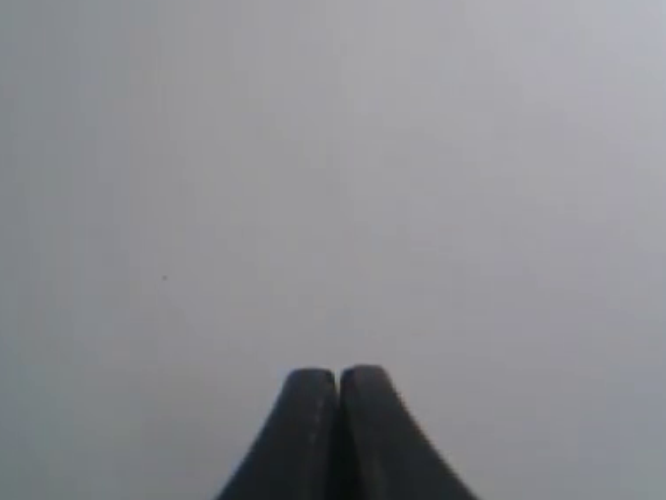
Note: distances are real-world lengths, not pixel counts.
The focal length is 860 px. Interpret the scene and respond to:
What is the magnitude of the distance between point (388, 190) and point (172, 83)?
22.9 cm

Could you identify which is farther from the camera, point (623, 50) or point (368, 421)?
point (623, 50)

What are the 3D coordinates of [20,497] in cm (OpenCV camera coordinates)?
(-28.8, 22.6, 81.5)

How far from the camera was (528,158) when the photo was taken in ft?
2.673

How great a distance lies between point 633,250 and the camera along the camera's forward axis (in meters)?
0.817

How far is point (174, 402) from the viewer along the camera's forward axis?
815 millimetres

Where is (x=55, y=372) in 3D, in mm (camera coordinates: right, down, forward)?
(-258, 113, 814)

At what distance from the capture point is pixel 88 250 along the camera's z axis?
81.3cm

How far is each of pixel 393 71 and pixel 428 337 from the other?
0.254m

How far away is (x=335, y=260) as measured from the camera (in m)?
0.815

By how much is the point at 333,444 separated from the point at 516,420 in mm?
751

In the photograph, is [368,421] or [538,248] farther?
[538,248]

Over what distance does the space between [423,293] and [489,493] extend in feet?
0.630

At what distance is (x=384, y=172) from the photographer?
32.04 inches

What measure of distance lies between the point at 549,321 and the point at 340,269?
20.1 cm

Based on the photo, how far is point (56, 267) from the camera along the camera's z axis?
0.813m

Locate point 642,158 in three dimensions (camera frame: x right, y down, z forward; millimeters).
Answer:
(291, -86, 816)

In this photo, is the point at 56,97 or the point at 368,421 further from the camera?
the point at 56,97

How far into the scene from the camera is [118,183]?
0.812 m

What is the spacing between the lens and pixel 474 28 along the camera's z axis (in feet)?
2.666

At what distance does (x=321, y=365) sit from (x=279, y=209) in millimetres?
151
